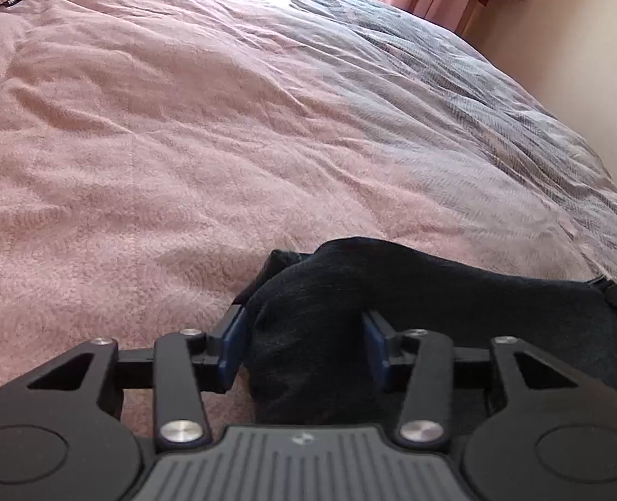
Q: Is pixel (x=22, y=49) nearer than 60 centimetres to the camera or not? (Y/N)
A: Y
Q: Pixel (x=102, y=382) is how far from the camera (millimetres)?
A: around 73 millimetres
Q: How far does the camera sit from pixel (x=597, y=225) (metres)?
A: around 0.517 metres
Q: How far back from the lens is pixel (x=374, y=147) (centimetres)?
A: around 40.1 centimetres
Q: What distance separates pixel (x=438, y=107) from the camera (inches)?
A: around 22.9 inches
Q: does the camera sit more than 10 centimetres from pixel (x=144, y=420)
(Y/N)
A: Y
